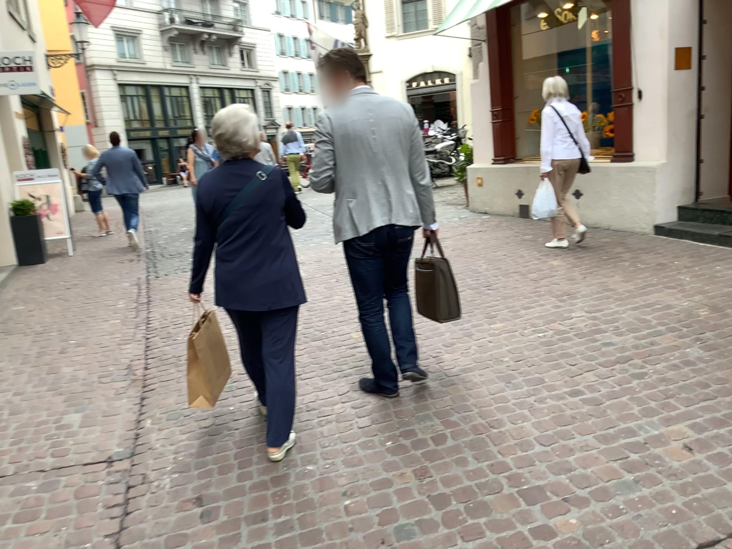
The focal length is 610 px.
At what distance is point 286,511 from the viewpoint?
95.4 inches

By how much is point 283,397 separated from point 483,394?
104cm

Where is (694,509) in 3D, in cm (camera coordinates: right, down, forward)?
(117, 81, 211)

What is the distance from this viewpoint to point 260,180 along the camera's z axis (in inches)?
104

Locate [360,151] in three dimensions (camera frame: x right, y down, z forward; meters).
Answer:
(0.00, -0.58, 2.85)

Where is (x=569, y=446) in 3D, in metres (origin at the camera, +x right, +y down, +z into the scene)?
(0.89, 0.73, 2.58)

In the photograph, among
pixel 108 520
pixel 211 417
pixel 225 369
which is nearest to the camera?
pixel 108 520

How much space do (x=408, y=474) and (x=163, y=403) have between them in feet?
5.73

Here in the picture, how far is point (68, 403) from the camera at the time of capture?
3.73 meters

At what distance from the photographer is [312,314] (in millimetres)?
4887

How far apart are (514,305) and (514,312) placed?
5.1 inches

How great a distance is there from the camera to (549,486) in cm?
233

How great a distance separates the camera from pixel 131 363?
14.2ft

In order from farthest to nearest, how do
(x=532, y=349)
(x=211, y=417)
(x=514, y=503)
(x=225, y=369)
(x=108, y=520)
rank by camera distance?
(x=532, y=349) > (x=211, y=417) > (x=225, y=369) > (x=108, y=520) > (x=514, y=503)

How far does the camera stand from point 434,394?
3230 mm

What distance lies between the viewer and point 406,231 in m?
3.05

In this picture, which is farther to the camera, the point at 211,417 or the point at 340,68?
the point at 211,417

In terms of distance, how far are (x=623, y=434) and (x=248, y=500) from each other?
162cm

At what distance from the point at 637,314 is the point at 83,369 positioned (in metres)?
3.78

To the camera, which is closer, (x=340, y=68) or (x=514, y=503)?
(x=514, y=503)

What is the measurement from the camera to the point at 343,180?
9.52ft

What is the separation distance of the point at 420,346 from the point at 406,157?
4.62 ft
